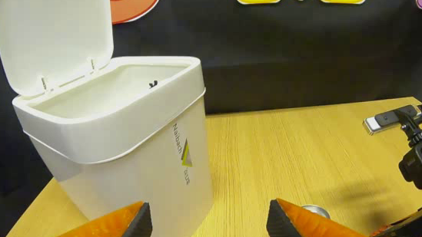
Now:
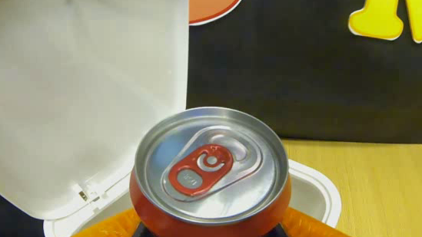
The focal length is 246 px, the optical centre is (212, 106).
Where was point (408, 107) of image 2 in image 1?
[322, 58]
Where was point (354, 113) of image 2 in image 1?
[272, 70]
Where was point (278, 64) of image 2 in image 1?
[195, 38]
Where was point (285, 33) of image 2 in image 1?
[194, 14]
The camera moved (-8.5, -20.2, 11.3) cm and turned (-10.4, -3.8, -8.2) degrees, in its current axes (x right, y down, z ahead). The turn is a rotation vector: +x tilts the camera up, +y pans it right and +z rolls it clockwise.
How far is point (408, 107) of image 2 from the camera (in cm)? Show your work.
Match in image 1: (322, 58)
Lens distortion: too large to triangulate
Depth by eye ~ 41.8 cm
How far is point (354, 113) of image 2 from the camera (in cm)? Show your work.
Match in image 1: (272, 70)
Lens distortion: too large to triangulate
Depth by eye ~ 45.7 cm
